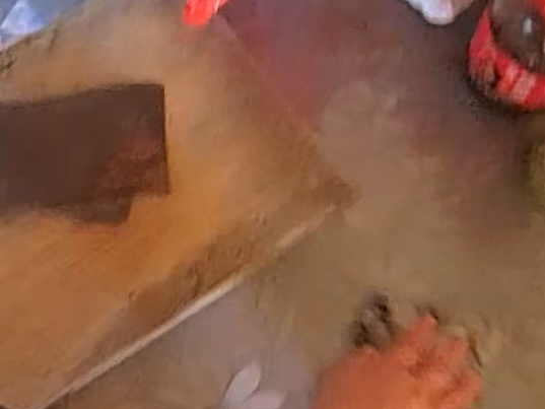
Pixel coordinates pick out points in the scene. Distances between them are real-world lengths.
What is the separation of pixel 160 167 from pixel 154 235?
0.059m

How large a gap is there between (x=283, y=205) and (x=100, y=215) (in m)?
0.148

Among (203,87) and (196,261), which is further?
(203,87)

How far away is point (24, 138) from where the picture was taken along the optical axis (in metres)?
0.533

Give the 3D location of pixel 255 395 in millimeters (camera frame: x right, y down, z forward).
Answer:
(-15, 149, 527)

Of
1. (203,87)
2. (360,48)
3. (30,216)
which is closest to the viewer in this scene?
(30,216)

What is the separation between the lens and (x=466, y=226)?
23.05 inches

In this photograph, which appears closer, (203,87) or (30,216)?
(30,216)

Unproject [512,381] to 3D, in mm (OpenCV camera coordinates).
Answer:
(186, 139, 557)

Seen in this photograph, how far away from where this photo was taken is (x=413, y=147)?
0.609m

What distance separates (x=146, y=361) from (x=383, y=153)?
0.898 feet

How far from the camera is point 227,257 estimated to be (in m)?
0.523

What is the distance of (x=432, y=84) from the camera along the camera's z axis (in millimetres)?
620

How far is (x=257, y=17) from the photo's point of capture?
62.7 cm

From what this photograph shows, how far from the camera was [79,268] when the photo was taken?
1.673 ft

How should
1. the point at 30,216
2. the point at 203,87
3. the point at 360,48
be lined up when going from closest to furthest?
the point at 30,216 < the point at 203,87 < the point at 360,48

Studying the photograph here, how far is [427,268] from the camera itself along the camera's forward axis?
57.2 centimetres

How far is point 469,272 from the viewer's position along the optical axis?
22.54 inches

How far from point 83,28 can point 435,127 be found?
32.8cm

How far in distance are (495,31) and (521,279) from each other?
0.203 meters

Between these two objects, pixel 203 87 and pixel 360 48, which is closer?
pixel 203 87

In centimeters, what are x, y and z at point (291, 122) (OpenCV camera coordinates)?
(1.5, -7.0, 56.8)

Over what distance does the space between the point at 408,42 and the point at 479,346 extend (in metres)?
0.276
